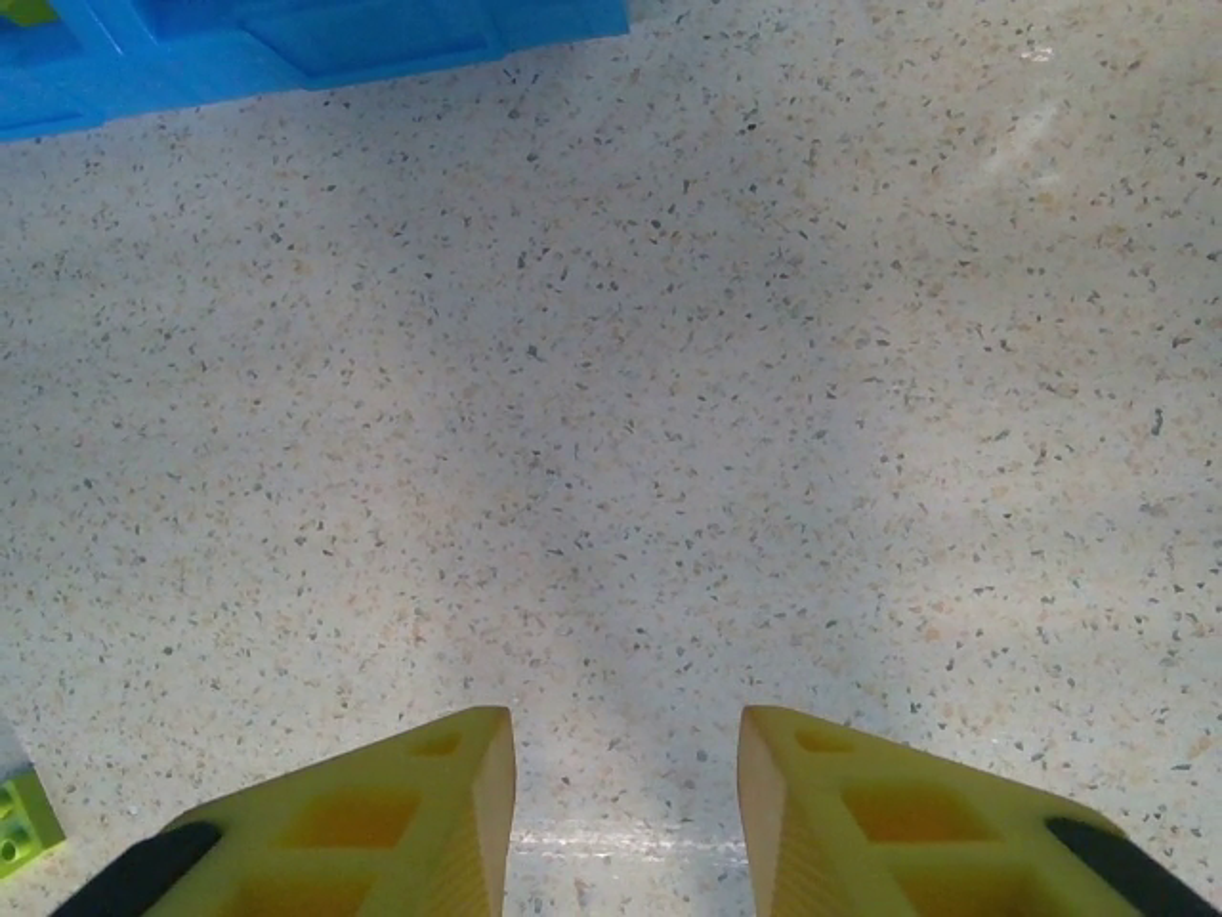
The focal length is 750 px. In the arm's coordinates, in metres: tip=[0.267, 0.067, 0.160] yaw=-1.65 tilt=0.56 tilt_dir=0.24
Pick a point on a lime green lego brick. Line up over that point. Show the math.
Lime green lego brick: at (31, 830)
Where the gripper would land: (716, 606)
Error right in the image ~ -0.260 m
Error up in the image ~ -0.086 m
Image right, in the arm's axes = (cos(yaw), sin(yaw)) = (cos(-1.65), sin(-1.65)) = (-0.079, -0.997)
Image up, in the arm's axes = (-sin(yaw), cos(yaw)) = (0.997, -0.079)
Move = error right * image right + error up * image up = -0.260 * (-0.079, -0.997) + (-0.086) * (0.997, -0.079) = (-0.065, 0.266) m
Target = tip + move = (0.267, 0.067) + (-0.065, 0.266) = (0.202, 0.333) m
Distance to move = sqrt((-0.065)**2 + 0.266**2) = 0.274 m
Already lined up (within 0.02 m)? 0.274 >= 0.02, so no
